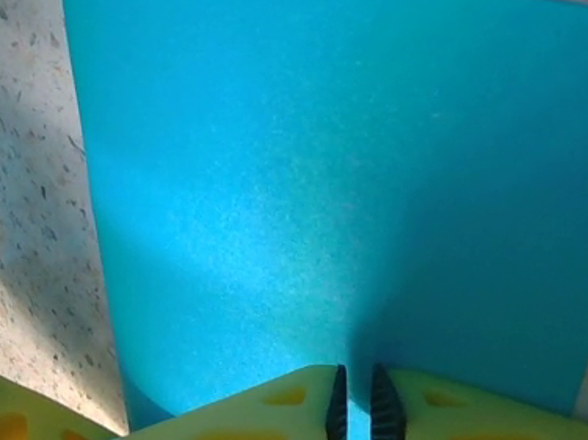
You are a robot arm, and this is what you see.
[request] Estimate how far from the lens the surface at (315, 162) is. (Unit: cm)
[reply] 8
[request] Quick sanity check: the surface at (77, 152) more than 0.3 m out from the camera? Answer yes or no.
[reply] No
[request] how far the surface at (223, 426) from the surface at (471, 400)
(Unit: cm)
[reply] 3
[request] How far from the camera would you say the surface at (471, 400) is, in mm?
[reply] 76
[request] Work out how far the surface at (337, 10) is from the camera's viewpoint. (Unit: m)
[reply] 0.07
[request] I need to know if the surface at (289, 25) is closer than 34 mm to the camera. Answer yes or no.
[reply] No
